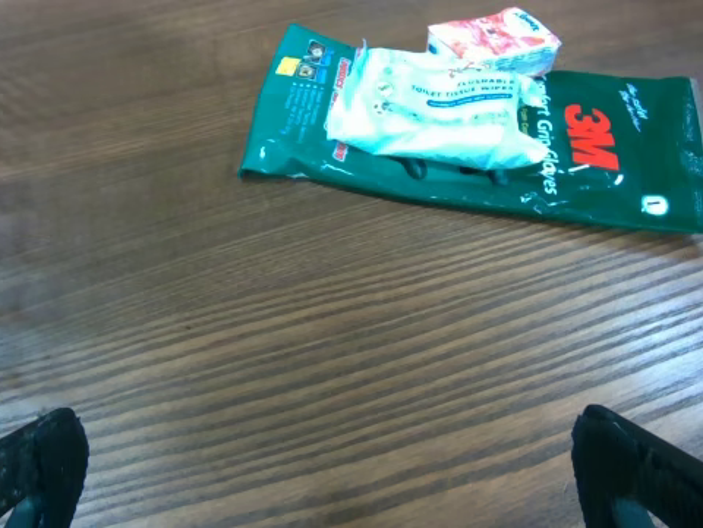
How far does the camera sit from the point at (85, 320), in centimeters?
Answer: 23.9
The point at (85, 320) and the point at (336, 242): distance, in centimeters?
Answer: 13.9
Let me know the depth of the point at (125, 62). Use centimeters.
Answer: 33.8
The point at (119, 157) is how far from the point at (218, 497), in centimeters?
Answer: 21.1
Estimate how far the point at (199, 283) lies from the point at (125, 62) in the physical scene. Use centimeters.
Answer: 19.7
